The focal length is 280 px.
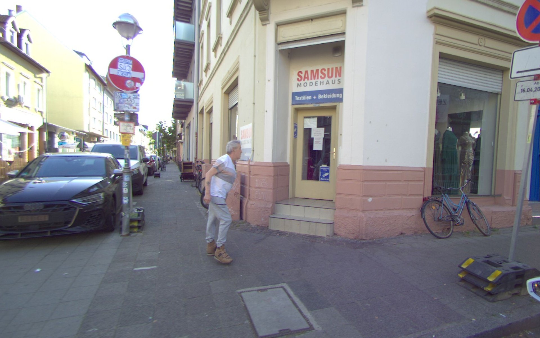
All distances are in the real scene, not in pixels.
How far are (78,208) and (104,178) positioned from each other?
1.98 feet

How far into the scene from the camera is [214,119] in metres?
10.5

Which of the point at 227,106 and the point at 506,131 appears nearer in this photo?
the point at 506,131

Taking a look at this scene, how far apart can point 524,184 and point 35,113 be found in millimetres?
30684

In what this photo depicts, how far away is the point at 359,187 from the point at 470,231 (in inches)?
99.6

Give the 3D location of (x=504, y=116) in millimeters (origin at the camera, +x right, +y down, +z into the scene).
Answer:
(5217, -1179, 6219)

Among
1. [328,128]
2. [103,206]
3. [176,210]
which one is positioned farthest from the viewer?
[176,210]

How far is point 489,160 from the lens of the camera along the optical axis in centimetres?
645

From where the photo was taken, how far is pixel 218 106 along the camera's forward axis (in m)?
9.65

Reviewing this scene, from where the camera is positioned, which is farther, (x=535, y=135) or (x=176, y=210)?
(x=535, y=135)

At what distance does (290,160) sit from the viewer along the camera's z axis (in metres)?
6.46

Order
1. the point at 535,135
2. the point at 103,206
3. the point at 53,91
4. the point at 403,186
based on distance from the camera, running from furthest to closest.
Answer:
the point at 53,91
the point at 535,135
the point at 403,186
the point at 103,206

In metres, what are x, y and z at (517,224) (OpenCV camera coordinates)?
(5.56, 1.16, 6.29)

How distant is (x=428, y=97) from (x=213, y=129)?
7.40 m

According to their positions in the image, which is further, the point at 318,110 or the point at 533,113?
the point at 533,113

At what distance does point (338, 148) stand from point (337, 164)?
28cm

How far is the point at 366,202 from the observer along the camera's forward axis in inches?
193

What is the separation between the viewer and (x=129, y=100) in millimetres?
4852

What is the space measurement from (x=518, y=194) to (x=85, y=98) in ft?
145

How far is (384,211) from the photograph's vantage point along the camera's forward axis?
500 cm

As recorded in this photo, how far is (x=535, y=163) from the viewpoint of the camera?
7.14 meters

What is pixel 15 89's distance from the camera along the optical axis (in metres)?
19.8

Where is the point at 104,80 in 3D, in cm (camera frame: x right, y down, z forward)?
(-290, -151, 478)
